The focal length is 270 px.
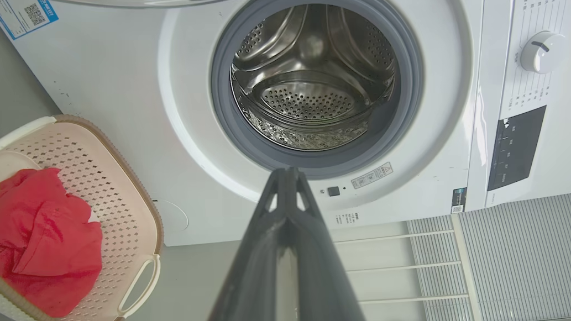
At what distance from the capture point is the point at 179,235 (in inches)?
26.64

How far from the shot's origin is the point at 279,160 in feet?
1.766

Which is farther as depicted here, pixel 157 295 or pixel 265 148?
pixel 157 295

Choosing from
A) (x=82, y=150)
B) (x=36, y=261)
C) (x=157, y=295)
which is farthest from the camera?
(x=157, y=295)

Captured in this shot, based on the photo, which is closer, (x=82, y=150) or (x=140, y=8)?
(x=140, y=8)

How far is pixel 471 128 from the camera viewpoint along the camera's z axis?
43.6cm

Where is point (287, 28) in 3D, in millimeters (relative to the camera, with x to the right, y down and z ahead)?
(3, -364, 742)

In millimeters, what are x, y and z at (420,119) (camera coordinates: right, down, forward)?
(227, -69, 451)

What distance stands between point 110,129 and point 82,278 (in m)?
0.266

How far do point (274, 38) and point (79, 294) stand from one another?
2.352 ft

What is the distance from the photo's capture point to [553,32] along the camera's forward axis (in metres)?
0.351

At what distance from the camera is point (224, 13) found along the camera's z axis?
15.57 inches

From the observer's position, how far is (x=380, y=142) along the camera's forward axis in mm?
485

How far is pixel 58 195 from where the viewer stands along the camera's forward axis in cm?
43.2

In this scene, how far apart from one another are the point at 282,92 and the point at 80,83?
20.02 inches

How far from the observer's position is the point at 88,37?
16.45 inches

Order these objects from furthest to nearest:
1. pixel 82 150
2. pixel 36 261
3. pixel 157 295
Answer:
pixel 157 295 > pixel 82 150 > pixel 36 261

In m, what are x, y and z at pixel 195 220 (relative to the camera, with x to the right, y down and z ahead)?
(-0.209, 0.140, 0.635)

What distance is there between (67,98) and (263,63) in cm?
48.9

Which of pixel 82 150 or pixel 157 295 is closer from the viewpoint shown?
pixel 82 150

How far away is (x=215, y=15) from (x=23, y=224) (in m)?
0.403

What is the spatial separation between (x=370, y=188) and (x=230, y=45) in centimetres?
36.7

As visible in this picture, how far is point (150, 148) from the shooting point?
1.728 ft
